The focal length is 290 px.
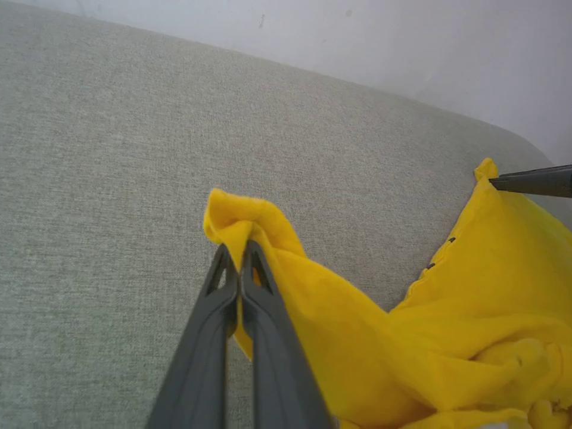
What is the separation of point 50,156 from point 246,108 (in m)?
0.156

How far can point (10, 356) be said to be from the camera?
0.357 ft

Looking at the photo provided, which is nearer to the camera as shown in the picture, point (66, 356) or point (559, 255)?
point (66, 356)

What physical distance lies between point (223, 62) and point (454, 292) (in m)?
0.288

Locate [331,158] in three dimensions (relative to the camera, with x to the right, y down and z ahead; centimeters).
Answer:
(3.8, -4.8, 25.7)

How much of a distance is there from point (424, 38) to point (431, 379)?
1.810 feet

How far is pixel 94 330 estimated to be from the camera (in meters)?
0.126

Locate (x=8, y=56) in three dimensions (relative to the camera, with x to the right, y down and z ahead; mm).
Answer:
(-210, -120, 192)

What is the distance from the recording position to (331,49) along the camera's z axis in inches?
19.49

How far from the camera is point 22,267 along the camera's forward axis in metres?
0.125

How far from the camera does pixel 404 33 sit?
0.496 m

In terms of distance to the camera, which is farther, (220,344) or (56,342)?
(56,342)

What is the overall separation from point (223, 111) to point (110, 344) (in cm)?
18.9

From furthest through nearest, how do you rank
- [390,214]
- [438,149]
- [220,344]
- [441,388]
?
[438,149] → [390,214] → [441,388] → [220,344]

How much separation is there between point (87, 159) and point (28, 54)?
0.424 ft

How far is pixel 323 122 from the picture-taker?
11.43 inches

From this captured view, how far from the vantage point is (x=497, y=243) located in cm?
26.7

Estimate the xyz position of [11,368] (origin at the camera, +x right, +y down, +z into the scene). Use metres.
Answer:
(-0.113, 0.064, 0.107)

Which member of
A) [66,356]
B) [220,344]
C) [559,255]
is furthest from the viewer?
[559,255]

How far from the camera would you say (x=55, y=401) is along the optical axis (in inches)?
4.31

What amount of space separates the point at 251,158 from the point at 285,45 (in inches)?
13.62

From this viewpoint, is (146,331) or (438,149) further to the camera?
(438,149)

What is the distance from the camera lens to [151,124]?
0.202 metres
